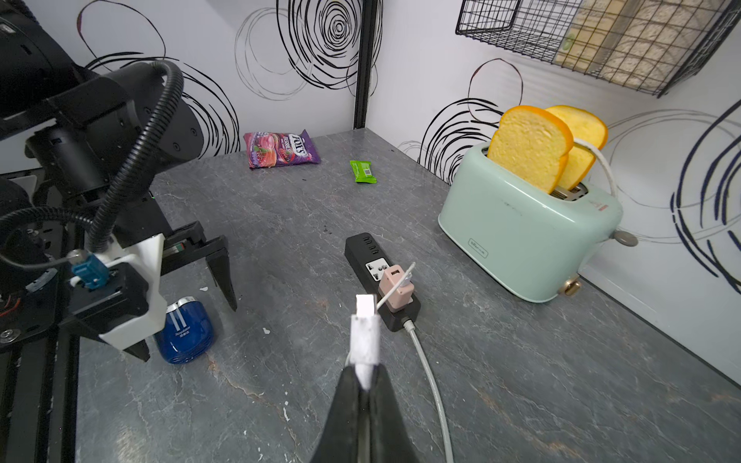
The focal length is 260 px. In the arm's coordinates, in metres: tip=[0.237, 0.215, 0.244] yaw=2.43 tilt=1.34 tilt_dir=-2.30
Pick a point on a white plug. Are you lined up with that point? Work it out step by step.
White plug: pixel (365, 333)
Where the gripper would land, going straight down: (364, 378)
Error right in the picture ≈ -0.001 m
Error up in the picture ≈ 0.007 m
Picture right, in the arm's axes = (cos(yaw), sin(yaw)) = (cos(2.43), sin(2.43)) = (-0.757, 0.653)
Picture up, in the arm's axes = (-sin(yaw), cos(yaw)) = (-0.653, -0.757)
Move = error right × picture right + error up × picture up = -0.001 × (-0.757, 0.653) + 0.007 × (-0.653, -0.757) = (-0.004, -0.006) m
New position = tip + move = (0.237, 0.215) + (-0.004, -0.006) = (0.233, 0.209) m
Length of the move = √((-0.004)² + (-0.006)²) = 0.007 m
Lined up (within 0.02 m)? 0.007 < 0.02, so yes
